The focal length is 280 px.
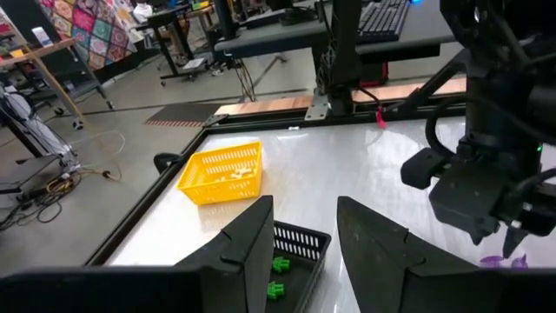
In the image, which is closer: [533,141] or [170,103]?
[533,141]

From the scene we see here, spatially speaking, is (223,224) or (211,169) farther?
(211,169)

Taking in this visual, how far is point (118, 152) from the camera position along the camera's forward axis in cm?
287.0

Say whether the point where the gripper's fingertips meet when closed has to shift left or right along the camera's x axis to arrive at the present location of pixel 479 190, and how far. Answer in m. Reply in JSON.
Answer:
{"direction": "right", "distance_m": 0.157}

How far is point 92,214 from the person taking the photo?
82.82 inches

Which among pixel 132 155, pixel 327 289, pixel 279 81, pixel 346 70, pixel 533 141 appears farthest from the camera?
pixel 279 81

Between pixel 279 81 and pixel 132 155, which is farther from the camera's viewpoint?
pixel 279 81

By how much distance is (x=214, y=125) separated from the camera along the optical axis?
0.78 metres

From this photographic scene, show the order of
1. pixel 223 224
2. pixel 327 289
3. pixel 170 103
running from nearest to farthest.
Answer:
pixel 327 289 → pixel 223 224 → pixel 170 103

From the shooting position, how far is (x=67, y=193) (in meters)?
2.45

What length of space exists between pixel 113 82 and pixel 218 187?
5977mm

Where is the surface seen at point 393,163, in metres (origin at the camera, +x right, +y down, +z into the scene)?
(0.204, 0.007, 0.504)

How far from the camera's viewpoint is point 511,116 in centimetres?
21.9

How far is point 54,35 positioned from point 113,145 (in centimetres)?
198.8

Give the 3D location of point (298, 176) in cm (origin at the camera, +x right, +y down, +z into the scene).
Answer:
(3.4, 3.3, 54.1)

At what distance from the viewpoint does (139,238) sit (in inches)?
19.89

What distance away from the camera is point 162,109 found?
11.754 ft

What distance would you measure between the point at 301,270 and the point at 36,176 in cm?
342.8

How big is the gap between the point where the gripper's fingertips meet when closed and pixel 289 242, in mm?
292

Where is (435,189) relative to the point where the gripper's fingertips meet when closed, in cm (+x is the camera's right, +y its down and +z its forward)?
(13.0, 0.8, 14.3)

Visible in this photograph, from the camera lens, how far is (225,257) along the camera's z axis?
6.1cm

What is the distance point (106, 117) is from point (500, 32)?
4.48m

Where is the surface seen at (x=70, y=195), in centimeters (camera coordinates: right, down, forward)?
(-181.7, 31.3, 241.0)

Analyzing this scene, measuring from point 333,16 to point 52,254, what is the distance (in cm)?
228.0

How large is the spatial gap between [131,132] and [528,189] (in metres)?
3.56

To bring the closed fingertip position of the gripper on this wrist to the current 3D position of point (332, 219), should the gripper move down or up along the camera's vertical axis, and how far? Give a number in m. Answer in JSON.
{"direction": "down", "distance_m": 0.074}

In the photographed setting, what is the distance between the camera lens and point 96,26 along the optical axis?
5.01 metres
